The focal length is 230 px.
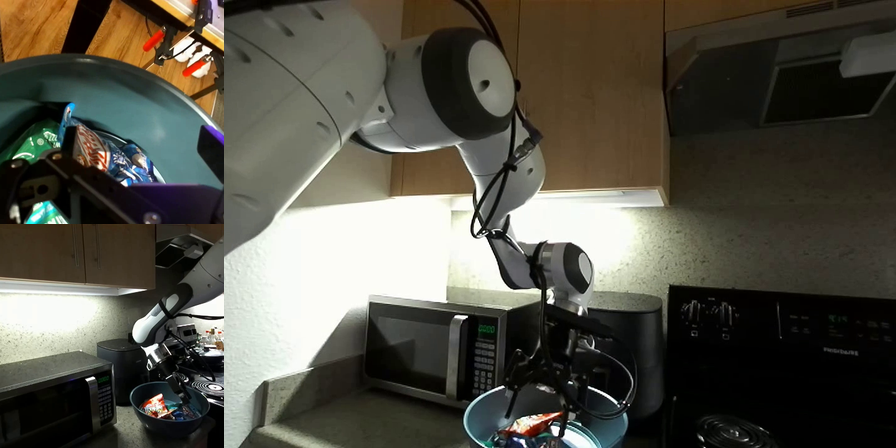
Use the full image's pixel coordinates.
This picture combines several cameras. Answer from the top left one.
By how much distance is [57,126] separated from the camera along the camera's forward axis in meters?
0.217

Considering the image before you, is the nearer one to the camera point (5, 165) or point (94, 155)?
point (5, 165)

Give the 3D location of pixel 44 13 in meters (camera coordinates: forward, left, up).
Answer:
(1.314, 0.399, 0.579)

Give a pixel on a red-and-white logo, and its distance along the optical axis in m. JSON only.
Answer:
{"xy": [93, 145], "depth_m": 0.202}

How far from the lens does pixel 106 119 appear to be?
0.244 meters

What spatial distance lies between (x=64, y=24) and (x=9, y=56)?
0.388 meters

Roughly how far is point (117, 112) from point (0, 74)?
12.0cm

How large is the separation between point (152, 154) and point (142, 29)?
4.799 feet

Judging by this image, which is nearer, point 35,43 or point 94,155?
point 94,155

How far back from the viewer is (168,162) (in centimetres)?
25.5

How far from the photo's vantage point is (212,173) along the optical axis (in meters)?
0.230

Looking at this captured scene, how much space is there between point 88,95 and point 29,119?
0.201 ft

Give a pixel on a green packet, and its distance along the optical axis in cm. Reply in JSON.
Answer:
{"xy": [30, 143], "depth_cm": 20.1}

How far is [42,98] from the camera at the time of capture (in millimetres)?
203

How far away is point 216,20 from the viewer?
47.5cm

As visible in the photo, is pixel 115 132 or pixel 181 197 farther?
pixel 115 132

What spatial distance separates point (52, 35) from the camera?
50.95 inches

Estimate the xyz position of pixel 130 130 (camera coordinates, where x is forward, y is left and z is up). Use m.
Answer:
(0.251, -0.020, -0.020)

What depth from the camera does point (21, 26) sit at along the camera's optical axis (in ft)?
4.060
